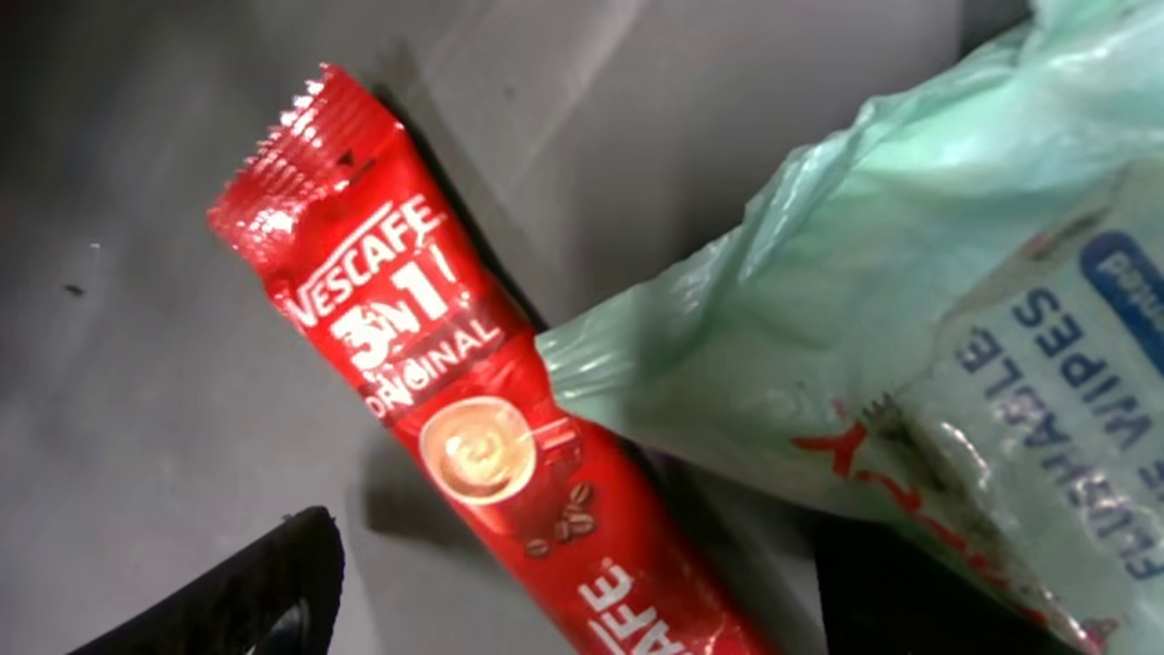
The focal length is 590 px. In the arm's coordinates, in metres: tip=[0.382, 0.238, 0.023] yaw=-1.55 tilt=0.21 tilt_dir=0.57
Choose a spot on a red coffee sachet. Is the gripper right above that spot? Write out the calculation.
Red coffee sachet: at (455, 419)
Going straight down, the gripper lands at: (578, 537)
Gap right in the picture ≈ -0.018 m
Gap up in the picture ≈ 0.022 m
Picture right, in the arm's axes = (cos(yaw), sin(yaw)) = (cos(-1.55), sin(-1.55)) = (0.021, -1.000)
Picture up, in the arm's axes = (-sin(yaw), cos(yaw)) = (1.000, 0.021)
Move = gap right * picture right + gap up * picture up = -0.018 * (0.021, -1.000) + 0.022 * (1.000, 0.021) = (0.022, 0.018) m
New position = tip + move = (0.382, 0.238) + (0.022, 0.018) = (0.404, 0.256) m
Length of the move = sqrt(0.022^2 + 0.018^2) = 0.028 m
Lined up (within 0.02 m)? 0.028 >= 0.02, so no
